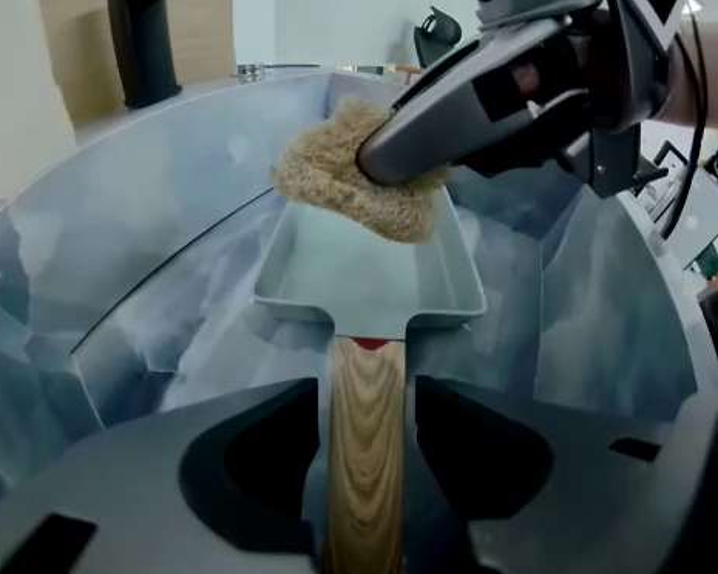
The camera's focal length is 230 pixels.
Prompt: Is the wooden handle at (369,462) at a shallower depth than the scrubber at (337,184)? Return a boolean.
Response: True

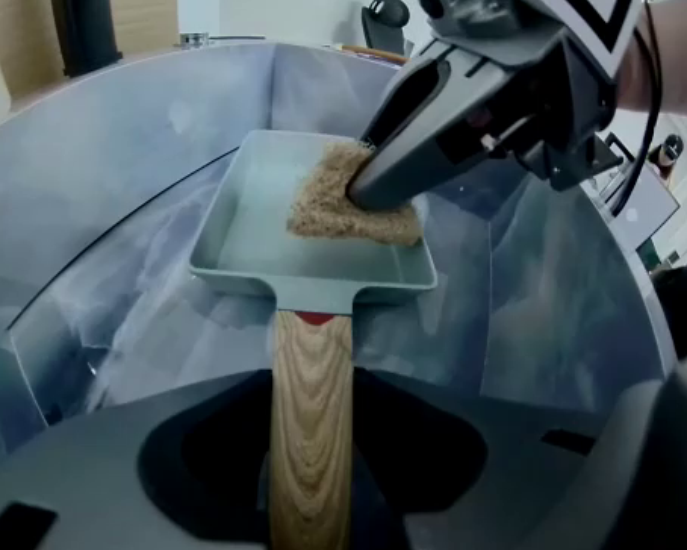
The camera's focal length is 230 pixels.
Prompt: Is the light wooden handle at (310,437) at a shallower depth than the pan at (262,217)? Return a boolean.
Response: True

